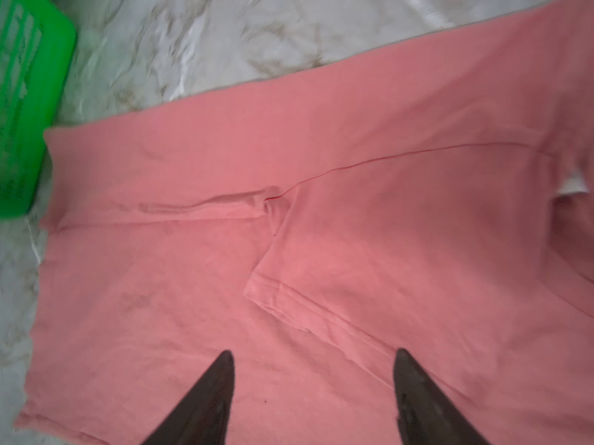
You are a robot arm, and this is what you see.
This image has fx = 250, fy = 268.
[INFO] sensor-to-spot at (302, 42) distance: 25 cm
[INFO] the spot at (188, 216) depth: 28 cm
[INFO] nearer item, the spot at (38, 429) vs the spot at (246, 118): the spot at (246, 118)
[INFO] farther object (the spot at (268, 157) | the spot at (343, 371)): the spot at (268, 157)
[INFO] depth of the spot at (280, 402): 21 cm
